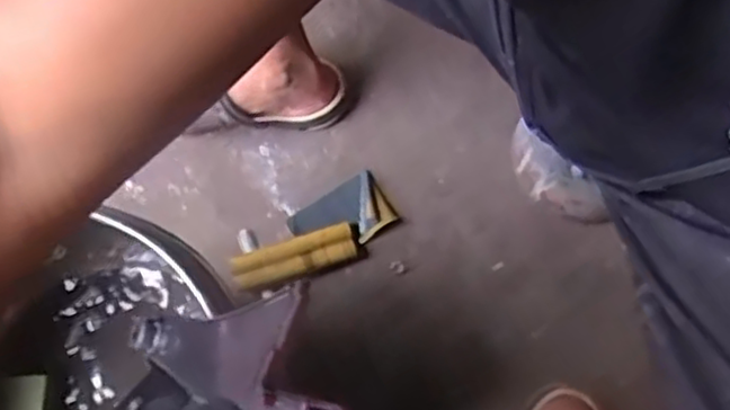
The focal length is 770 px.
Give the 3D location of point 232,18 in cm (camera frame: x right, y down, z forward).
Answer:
(-4.2, -5.9, 24.2)

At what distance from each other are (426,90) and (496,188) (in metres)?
0.150

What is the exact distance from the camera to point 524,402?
32.31 inches

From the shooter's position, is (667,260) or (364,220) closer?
(667,260)

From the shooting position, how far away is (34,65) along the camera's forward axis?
0.238 metres

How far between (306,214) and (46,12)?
65.3 centimetres

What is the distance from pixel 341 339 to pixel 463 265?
0.527 feet

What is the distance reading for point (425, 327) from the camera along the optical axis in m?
0.859

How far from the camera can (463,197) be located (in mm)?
888

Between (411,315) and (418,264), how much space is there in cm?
5.9

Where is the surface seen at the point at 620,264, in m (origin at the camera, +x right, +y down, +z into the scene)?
(0.281, 0.065, 0.846)

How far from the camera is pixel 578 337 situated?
0.836 meters

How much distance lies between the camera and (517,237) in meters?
0.871

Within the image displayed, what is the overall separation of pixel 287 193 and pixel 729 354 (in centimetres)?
55.1

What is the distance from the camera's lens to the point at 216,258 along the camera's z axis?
880 mm

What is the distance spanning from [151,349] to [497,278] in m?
0.437

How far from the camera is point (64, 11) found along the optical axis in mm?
230

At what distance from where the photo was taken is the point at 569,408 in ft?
2.551

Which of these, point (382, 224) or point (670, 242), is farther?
point (382, 224)

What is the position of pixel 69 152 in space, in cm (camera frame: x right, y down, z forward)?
(-9.9, -1.7, 25.6)

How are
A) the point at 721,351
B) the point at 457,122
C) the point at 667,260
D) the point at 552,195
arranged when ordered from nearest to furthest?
1. the point at 721,351
2. the point at 667,260
3. the point at 552,195
4. the point at 457,122

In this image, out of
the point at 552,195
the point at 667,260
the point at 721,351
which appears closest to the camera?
the point at 721,351
